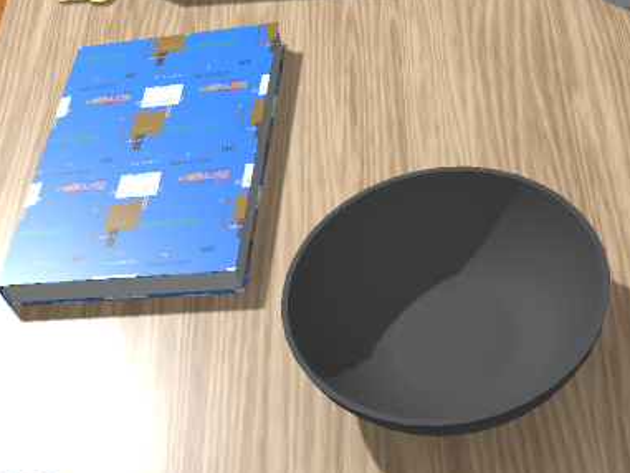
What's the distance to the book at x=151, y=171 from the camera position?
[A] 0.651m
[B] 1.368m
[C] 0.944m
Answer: A
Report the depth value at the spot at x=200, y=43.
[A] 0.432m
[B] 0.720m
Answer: B
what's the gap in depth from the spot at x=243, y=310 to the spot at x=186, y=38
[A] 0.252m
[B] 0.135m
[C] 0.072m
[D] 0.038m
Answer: B
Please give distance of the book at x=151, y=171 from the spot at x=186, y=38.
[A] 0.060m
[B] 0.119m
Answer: B
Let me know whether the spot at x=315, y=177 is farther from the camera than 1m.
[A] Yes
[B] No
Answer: B
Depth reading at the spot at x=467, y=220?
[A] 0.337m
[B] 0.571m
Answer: B
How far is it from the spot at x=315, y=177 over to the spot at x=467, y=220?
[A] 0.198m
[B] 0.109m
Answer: B
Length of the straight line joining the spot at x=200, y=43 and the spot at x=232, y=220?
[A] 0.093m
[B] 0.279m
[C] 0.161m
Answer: C
